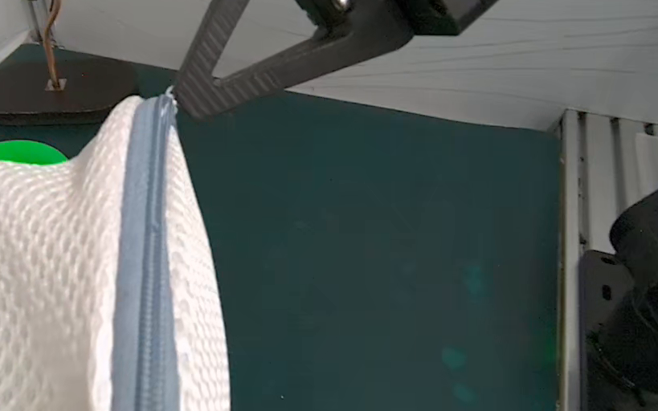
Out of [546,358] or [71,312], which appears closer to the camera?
[71,312]

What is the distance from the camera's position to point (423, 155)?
642 millimetres

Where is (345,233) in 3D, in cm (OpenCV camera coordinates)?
(1.0, 2.6, 54.8)

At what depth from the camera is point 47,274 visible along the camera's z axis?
0.091 meters

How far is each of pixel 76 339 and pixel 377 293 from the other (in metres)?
0.429

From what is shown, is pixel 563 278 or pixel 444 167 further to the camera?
pixel 444 167

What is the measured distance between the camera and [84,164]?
0.354ft

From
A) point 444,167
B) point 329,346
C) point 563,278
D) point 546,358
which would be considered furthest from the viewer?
point 444,167

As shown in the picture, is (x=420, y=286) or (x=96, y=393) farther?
(x=420, y=286)

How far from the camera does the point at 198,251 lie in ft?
0.384

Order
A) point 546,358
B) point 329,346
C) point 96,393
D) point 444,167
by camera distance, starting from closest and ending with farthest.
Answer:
point 96,393, point 329,346, point 546,358, point 444,167

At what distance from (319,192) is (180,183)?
47.1 centimetres

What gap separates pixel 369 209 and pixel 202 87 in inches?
15.59

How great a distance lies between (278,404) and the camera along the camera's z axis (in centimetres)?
42.0

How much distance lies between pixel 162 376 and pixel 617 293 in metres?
0.514

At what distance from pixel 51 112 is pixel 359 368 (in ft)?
1.479

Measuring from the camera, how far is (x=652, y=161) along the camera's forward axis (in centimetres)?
66.9

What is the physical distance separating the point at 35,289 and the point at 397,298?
1.420ft

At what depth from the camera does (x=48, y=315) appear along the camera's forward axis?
89mm

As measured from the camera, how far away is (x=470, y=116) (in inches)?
28.94

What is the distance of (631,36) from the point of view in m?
0.658

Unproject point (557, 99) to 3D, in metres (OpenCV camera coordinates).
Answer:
(0.233, -0.108, 0.710)

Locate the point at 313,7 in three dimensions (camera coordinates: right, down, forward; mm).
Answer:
(-7, -65, 198)
